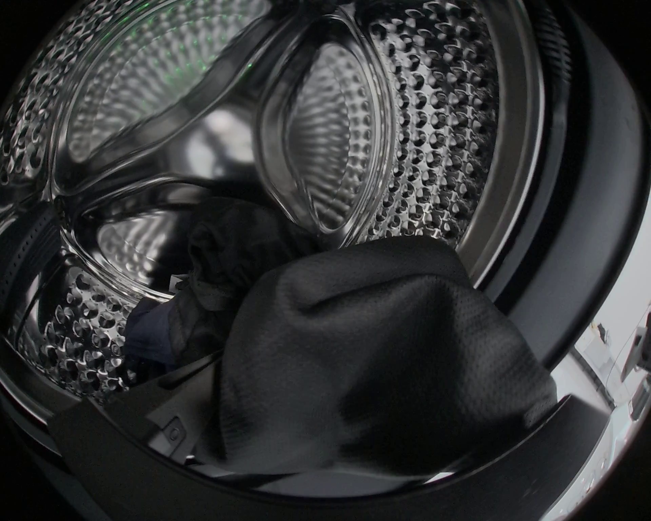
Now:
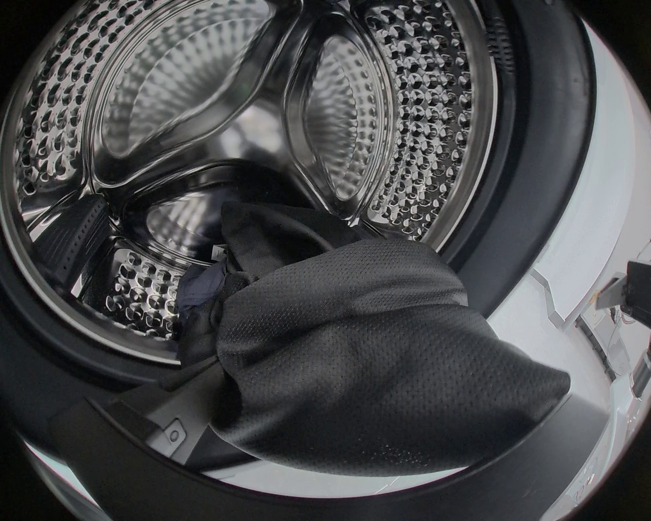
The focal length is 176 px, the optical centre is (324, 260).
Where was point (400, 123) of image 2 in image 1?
[399, 148]
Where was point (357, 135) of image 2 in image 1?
[348, 160]
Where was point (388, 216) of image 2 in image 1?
hidden
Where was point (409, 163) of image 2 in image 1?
[406, 194]
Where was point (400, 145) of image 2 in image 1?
[397, 173]
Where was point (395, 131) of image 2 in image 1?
[392, 157]
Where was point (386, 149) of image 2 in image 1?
[380, 177]
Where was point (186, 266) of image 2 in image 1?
[139, 296]
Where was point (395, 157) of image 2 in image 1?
[390, 186]
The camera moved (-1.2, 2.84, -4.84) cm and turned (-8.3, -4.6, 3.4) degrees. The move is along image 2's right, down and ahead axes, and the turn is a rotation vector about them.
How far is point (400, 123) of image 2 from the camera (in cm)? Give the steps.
In image 1: (399, 148)
Lens distortion: too large to triangulate
Depth by eye ≈ 25.1 cm
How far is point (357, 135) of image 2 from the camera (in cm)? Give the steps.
In image 1: (348, 160)
Lens distortion: too large to triangulate
Depth by eye ≈ 29.5 cm
